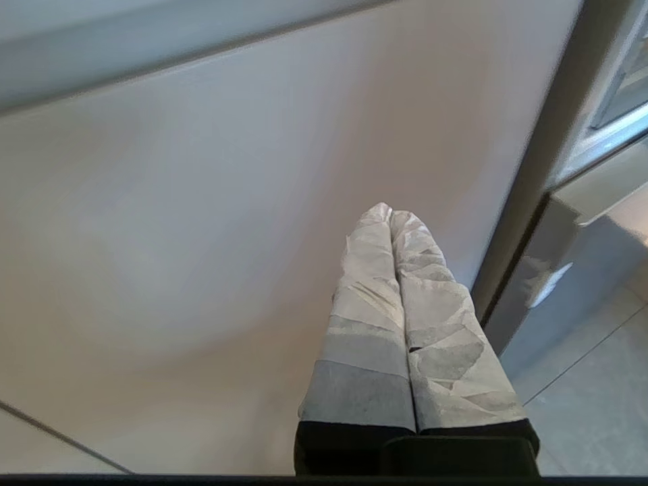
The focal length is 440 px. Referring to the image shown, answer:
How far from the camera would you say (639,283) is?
4.225 feet

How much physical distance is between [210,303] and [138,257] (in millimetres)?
80

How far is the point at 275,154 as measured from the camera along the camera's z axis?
27.9cm

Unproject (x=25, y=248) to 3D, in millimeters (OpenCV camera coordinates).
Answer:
(-149, 3, 227)

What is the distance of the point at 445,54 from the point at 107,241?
0.25 metres

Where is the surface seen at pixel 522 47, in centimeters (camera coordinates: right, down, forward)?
(16.0, -15.8, 34.8)

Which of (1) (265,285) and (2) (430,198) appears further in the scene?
(2) (430,198)

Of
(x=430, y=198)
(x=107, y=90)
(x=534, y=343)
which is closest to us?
(x=107, y=90)

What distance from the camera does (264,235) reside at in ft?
1.05

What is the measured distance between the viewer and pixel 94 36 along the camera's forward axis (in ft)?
0.64

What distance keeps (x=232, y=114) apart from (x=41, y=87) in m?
0.09

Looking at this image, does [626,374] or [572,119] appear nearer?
[572,119]

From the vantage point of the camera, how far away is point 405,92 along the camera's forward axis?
30.6cm

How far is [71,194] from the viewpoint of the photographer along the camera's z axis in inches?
8.76

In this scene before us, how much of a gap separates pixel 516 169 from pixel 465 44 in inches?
9.04

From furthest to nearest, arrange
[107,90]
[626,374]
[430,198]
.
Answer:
[626,374] → [430,198] → [107,90]

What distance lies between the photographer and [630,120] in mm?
544

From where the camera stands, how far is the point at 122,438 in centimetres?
38.8

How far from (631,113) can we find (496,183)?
23.0cm

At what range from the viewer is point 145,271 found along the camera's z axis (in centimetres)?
28.0

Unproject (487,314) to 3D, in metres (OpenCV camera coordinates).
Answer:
(0.281, 0.124, 0.748)

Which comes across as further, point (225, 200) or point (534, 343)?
point (534, 343)

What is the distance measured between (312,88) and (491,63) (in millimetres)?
164
